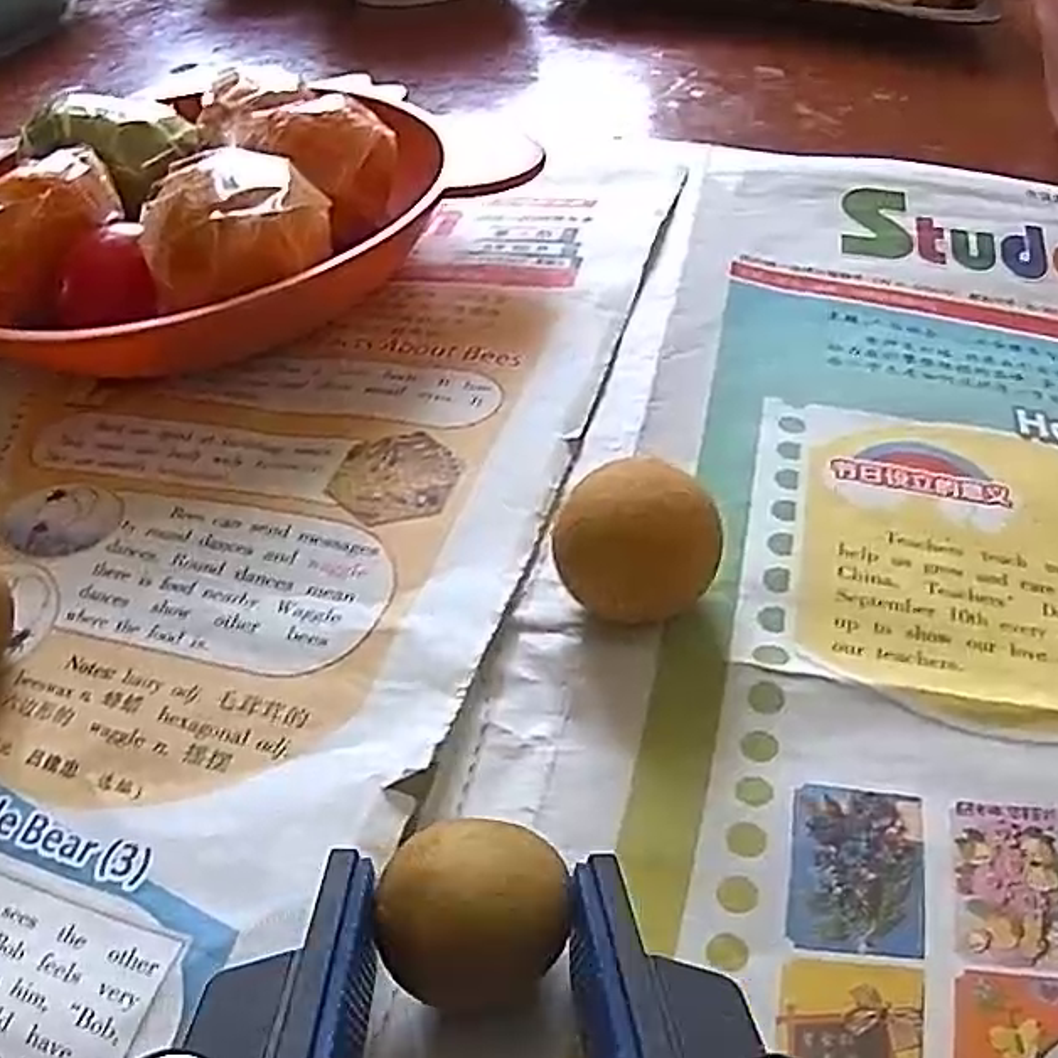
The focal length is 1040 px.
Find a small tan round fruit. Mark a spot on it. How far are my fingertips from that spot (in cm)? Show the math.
Where the fingertips would meet: at (480, 919), depth ≈ 12.9 cm
Small tan round fruit: at (470, 913), depth ≈ 11.1 cm
Forward = object depth - fingertip depth = 11.1 - 12.9 = -1.8 cm
Right of the fingertips ≈ -0.1 cm
Down from the fingertips ≈ -0.6 cm
Total distance = sqrt(forward^2 + right^2 + down^2) = sqrt((-1.8)^2 + (-0.1)^2 + (-0.6)^2) = 1.9 cm
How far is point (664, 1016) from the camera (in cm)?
8.6
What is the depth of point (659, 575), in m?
0.15
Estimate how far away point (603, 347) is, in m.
0.21
